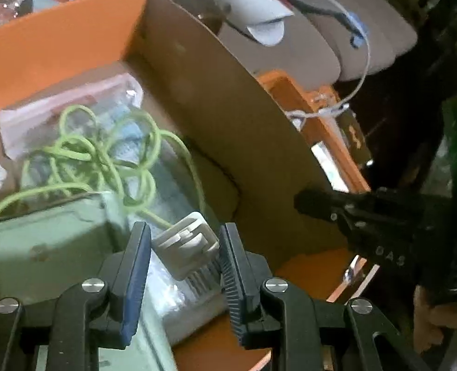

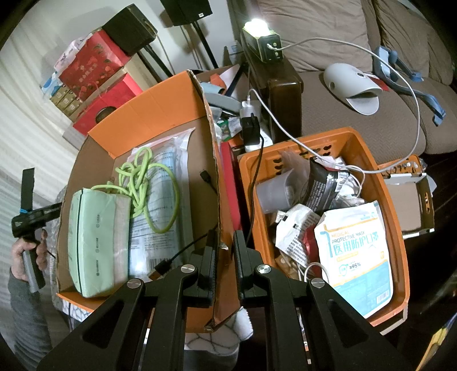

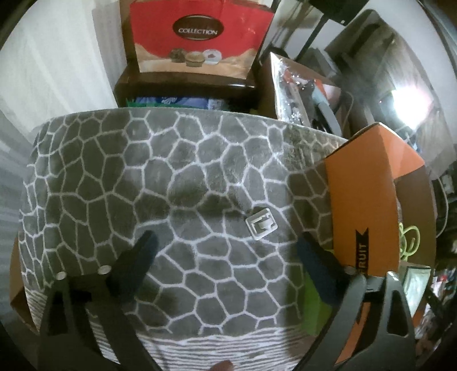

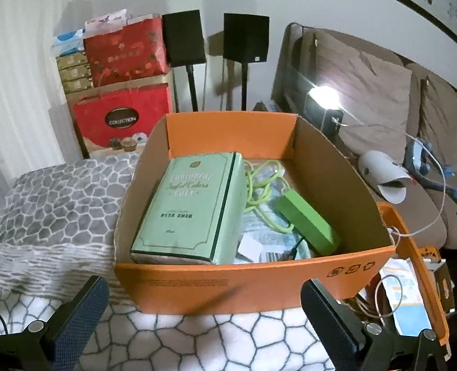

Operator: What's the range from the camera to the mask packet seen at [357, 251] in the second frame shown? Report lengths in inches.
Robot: 7.2 inches
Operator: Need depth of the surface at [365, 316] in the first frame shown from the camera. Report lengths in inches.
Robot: 2.8 inches
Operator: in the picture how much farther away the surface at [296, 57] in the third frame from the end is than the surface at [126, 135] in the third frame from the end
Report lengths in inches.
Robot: 7.8 inches
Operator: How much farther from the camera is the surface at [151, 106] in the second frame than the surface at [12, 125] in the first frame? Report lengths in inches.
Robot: 1.8 inches
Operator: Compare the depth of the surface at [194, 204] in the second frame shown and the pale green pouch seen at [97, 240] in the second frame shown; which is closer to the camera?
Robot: the pale green pouch seen at [97, 240] in the second frame shown
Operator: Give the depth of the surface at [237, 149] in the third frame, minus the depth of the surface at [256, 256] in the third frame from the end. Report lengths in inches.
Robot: 3.4 inches
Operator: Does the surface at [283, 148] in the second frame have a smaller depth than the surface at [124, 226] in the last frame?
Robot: no
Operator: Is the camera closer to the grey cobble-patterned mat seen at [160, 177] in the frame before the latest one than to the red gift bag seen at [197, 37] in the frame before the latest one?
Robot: yes
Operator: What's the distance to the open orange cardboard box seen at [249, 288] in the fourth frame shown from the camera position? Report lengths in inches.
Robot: 6.7 inches
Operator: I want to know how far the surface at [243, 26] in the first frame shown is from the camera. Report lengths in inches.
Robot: 25.2 inches
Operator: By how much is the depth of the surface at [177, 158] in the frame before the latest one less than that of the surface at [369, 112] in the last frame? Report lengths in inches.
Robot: 26.0 inches
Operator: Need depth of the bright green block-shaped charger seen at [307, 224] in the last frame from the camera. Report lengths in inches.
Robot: 10.6 inches
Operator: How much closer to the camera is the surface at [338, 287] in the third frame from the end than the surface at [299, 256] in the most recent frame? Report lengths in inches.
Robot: 3.5 inches
